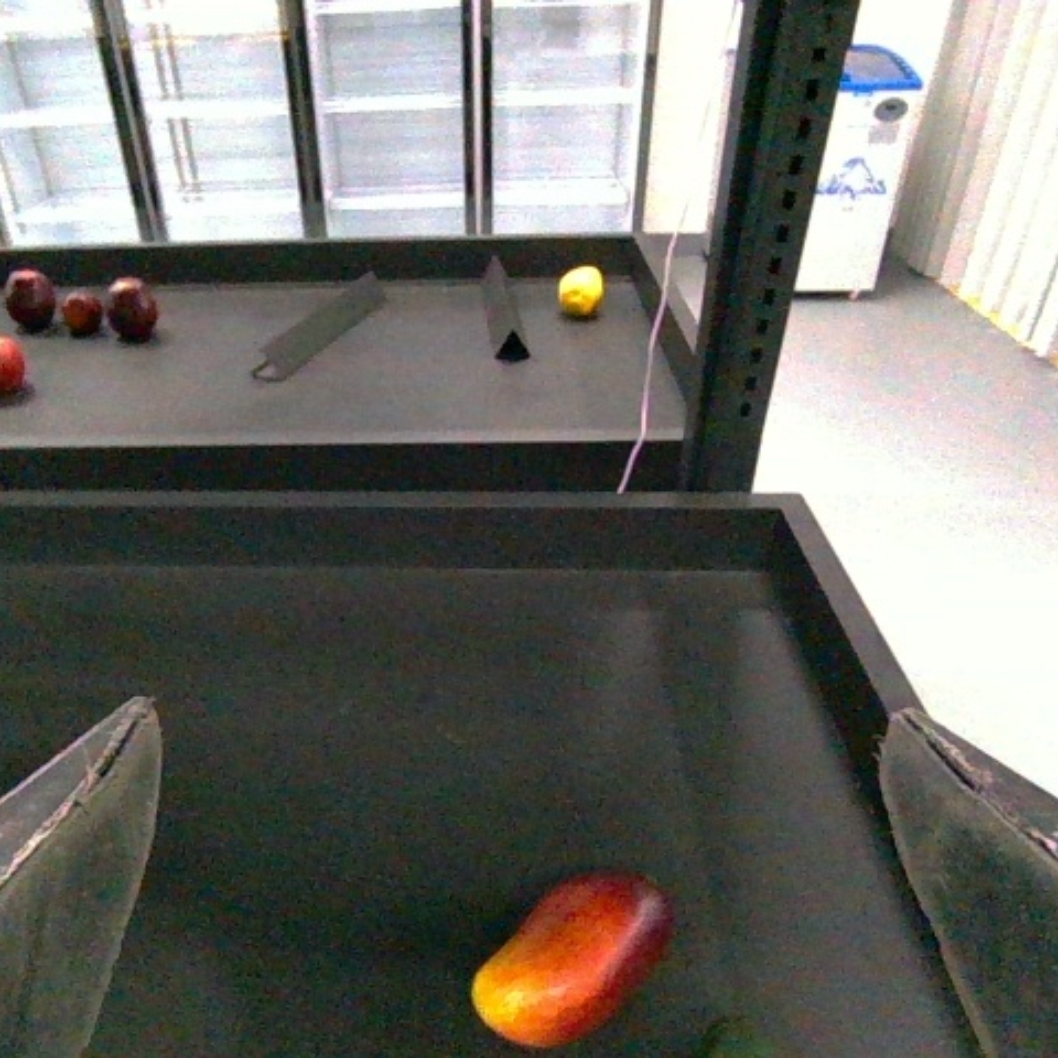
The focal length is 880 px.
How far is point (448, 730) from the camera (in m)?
0.66
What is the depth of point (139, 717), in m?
0.09
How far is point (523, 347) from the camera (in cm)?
121.2
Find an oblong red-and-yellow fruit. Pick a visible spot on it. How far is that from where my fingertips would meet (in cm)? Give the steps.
Where the fingertips would meet: pixel (517, 736), depth ~ 10.0 cm
Oblong red-and-yellow fruit: pixel (574, 959), depth ~ 45.4 cm
Forward = object depth - fingertip depth = 45.4 - 10.0 = 35.4 cm
Right of the fingertips ~ 5.8 cm
Down from the fingertips ~ 19.6 cm
Straight-line distance = sqrt(forward**2 + right**2 + down**2) = sqrt(35.4**2 + 5.8**2 + 19.6**2) = 40.9 cm
